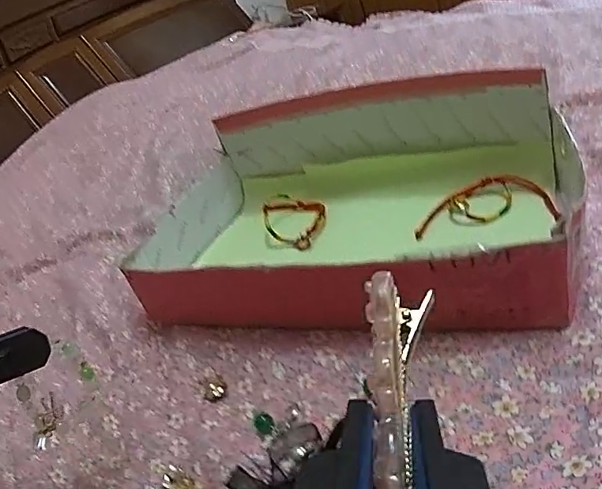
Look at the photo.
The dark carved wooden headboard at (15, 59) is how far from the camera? 1.11 m.
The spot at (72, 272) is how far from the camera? 0.47 m.
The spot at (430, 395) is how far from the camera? 0.20 m.
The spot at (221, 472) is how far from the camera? 0.21 m.
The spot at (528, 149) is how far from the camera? 0.31 m.
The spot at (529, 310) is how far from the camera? 0.21 m.
